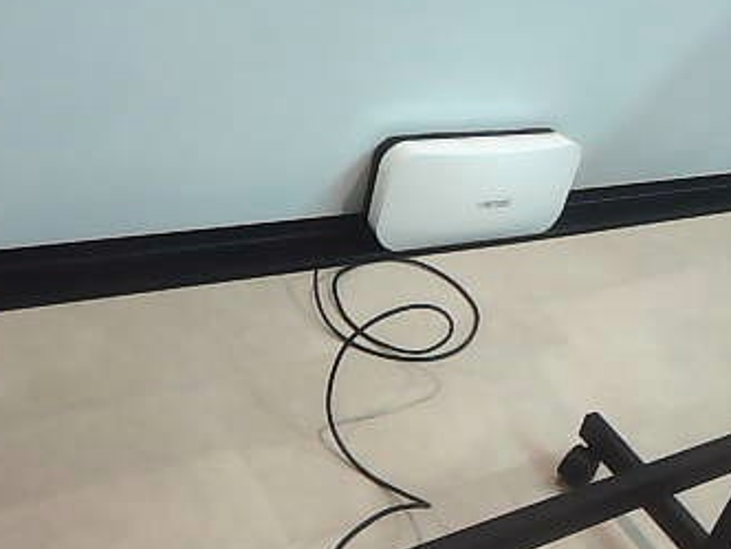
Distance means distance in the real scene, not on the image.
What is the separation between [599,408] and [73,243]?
1.200 meters

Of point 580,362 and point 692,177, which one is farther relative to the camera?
point 580,362

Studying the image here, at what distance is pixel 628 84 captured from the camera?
0.596m

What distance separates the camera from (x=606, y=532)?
4.340 ft

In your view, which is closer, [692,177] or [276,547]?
[692,177]

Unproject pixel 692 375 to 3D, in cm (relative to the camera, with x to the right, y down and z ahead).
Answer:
(56.0, 17.3, 166.1)

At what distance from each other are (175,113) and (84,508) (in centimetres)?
87.8

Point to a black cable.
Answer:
(386, 331)

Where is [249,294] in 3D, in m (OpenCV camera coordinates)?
(-0.184, 0.032, 1.635)

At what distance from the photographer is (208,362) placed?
1.486 metres

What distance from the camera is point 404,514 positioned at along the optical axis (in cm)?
129.5

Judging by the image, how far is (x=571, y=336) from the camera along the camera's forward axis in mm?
1701

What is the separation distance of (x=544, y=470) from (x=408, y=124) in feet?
3.187

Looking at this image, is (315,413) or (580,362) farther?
(580,362)

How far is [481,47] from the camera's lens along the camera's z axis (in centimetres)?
52.7

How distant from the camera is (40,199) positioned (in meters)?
0.465

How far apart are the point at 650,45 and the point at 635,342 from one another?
1.197 metres

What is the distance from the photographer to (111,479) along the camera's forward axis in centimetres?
127.7

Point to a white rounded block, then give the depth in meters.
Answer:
(474, 188), 0.544 meters
